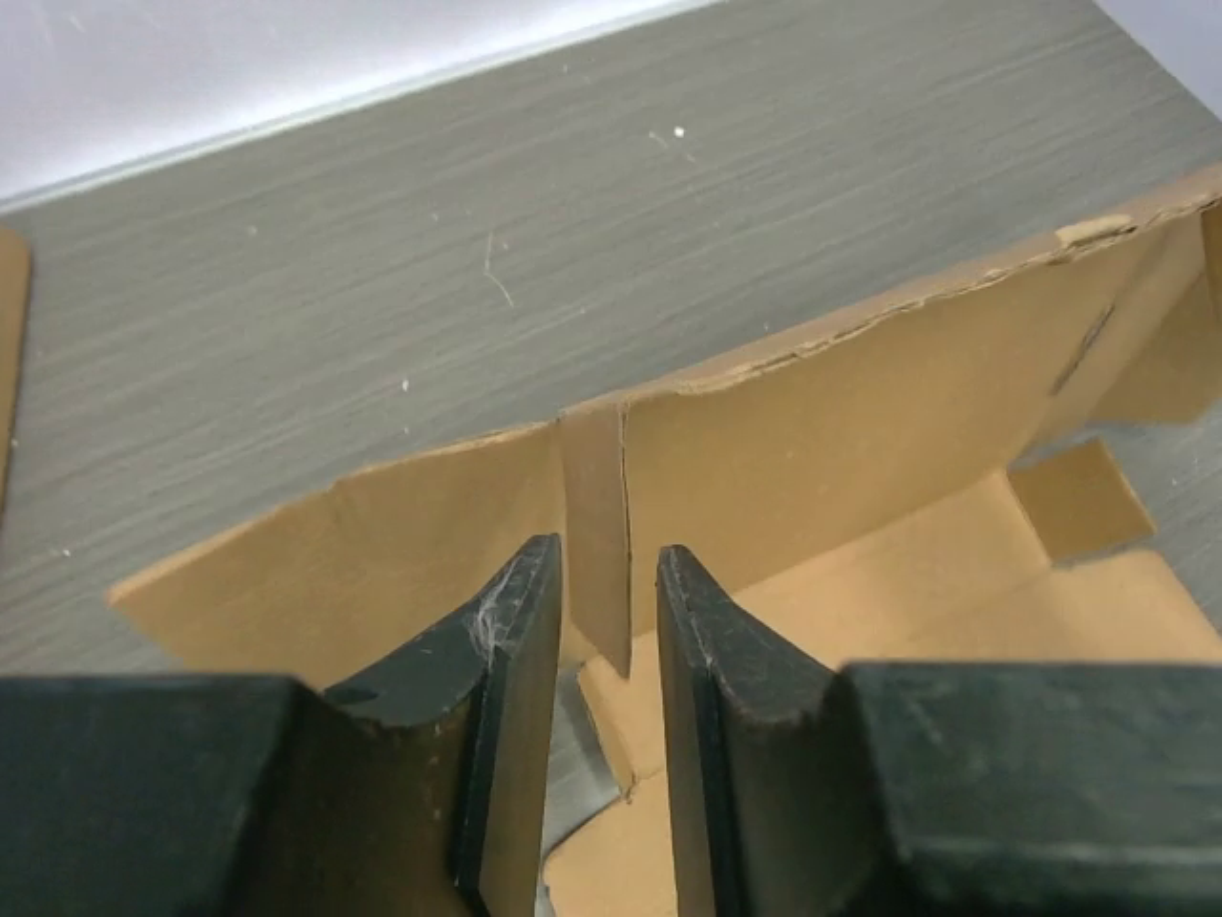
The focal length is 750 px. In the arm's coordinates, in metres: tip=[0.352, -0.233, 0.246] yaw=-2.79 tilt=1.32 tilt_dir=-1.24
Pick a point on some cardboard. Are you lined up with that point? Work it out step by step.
Cardboard: at (14, 253)
Spot straight below the gripper: (561, 699)
Offset right in the image ~ -0.318 m
Offset up in the image ~ 0.232 m
Image right, in the arm's axes = (cos(yaw), sin(yaw)) = (cos(-2.79), sin(-2.79)) = (-0.939, -0.344)
Image up, in the arm's axes = (-sin(yaw), cos(yaw)) = (0.344, -0.939)
Move = offset right * image right + offset up * image up = -0.318 * (-0.939, -0.344) + 0.232 * (0.344, -0.939) = (0.378, -0.108) m
Target = tip + move = (0.352, -0.233) + (0.378, -0.108) = (0.730, -0.341) m
Distance to move = sqrt(0.378**2 + (-0.108)**2) = 0.393 m
Lined up (within 0.02 m)? 0.393 >= 0.02, so no
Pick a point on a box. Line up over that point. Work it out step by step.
Box: at (867, 469)
Spot straight below the gripper: (561, 699)
Offset right in the image ~ 0.129 m
Offset up in the image ~ 0.089 m
Image right, in the arm's axes = (cos(yaw), sin(yaw)) = (cos(-2.79), sin(-2.79)) = (-0.939, -0.344)
Image up, in the arm's axes = (-sin(yaw), cos(yaw)) = (0.344, -0.939)
Move = offset right * image right + offset up * image up = 0.129 * (-0.939, -0.344) + 0.089 * (0.344, -0.939) = (-0.091, -0.128) m
Target = tip + move = (0.352, -0.233) + (-0.091, -0.128) = (0.261, -0.361) m
Distance to move = sqrt((-0.091)**2 + (-0.128)**2) = 0.157 m
Lined up already (within 0.02 m)? 0.157 >= 0.02, so no
